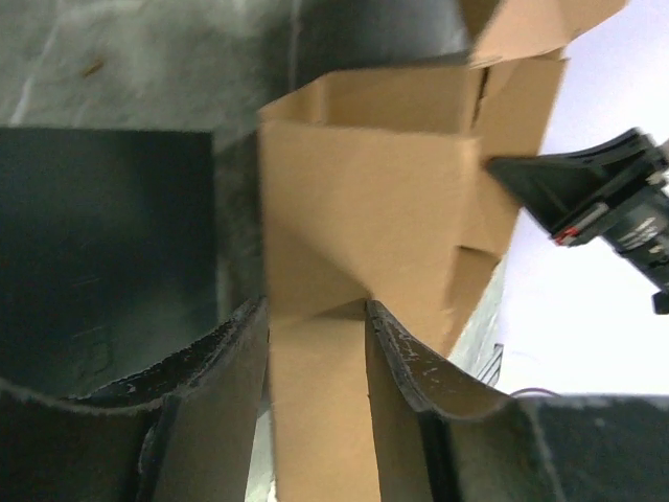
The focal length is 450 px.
Is it the case that the point at [503, 358] is closer to the camera than the point at [4, 359]? Reply YES or NO. Answer: NO
Is it the case that the point at [502, 84] is closer to the camera than the point at [49, 123]? Reply YES or NO. Answer: NO
What's the length of the vector from the point at [128, 222] to the point at [502, 84]? Answer: 354 millimetres
Distance, the point at [398, 273] to the point at [342, 226]? Answer: 24 millimetres
What is the depth value of the point at [128, 222]? Answer: 134 millimetres
